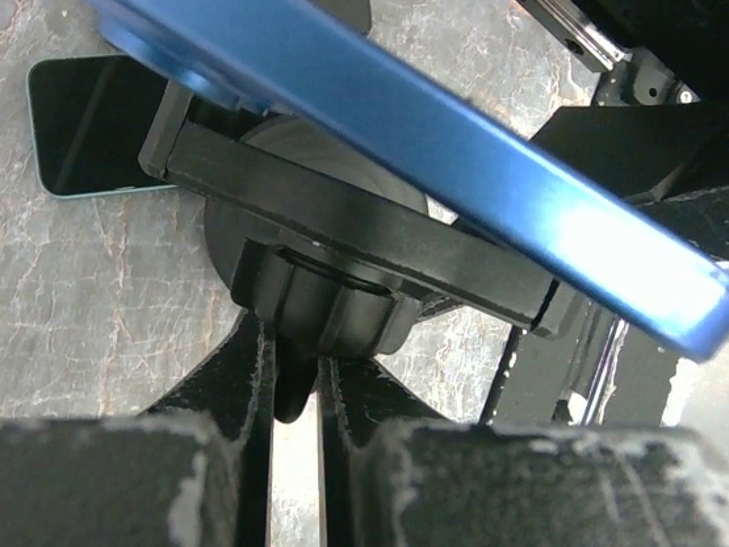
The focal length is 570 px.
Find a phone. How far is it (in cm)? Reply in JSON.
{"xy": [95, 95], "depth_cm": 28.7}
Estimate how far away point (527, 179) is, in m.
0.054
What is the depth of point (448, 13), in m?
0.337
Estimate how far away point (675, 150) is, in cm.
9.8
